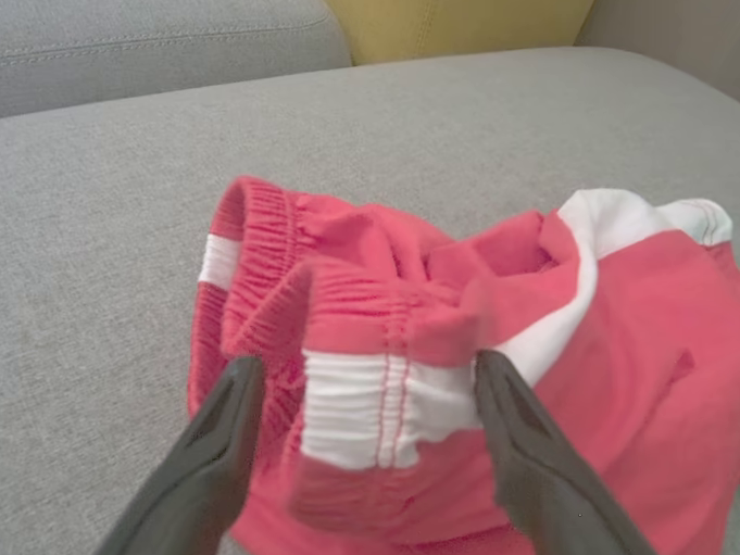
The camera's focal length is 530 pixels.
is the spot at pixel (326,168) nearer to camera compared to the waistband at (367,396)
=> no
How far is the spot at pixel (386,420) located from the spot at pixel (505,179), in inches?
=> 9.6 in
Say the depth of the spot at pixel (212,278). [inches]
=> 7.3 in
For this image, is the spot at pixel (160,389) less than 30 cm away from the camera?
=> yes
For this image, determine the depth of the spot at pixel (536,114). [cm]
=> 39.2 cm
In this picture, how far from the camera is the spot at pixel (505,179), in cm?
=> 31.2 cm
